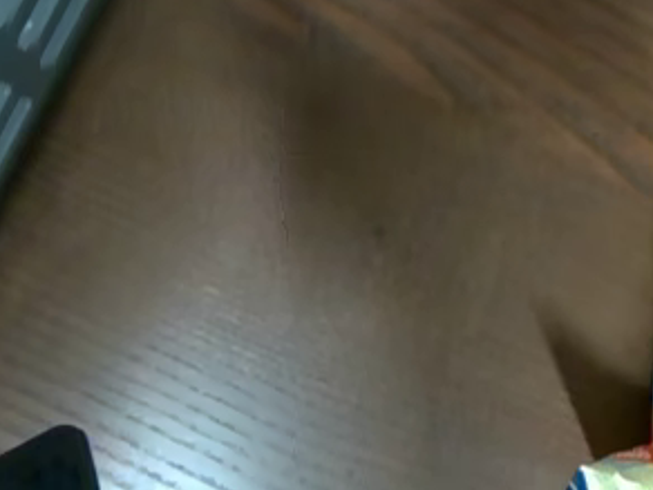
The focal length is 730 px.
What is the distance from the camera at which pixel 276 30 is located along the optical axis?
0.266 m

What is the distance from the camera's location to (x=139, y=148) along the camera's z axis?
0.868 feet

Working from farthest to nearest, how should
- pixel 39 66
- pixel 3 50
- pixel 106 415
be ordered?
pixel 106 415, pixel 39 66, pixel 3 50

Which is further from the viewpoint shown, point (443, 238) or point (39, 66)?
point (443, 238)

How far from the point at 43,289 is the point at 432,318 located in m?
0.134

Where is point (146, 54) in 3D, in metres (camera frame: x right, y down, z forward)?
(-0.062, -0.067, 0.265)

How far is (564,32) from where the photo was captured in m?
0.269

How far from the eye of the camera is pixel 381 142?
26.6cm

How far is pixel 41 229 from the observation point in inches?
10.36

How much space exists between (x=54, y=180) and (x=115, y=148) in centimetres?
2.2

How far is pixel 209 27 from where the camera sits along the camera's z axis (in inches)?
10.45

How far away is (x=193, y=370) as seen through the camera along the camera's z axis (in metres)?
0.264

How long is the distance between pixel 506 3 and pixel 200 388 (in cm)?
18.1

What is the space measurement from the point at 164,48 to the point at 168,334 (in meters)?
0.100

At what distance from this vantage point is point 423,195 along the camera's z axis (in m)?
0.266

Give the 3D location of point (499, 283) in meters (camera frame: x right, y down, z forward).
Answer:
(0.065, 0.014, 0.266)

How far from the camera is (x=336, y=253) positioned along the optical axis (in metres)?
0.265

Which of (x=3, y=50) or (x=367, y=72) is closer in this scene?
(x=3, y=50)

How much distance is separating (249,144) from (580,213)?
0.126m

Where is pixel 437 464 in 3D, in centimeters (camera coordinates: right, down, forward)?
(4.1, 8.0, 26.5)

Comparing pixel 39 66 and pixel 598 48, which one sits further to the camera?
pixel 598 48

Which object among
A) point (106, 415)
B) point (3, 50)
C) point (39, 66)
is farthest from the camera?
point (106, 415)

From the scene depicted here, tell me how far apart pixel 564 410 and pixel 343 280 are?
0.317ft
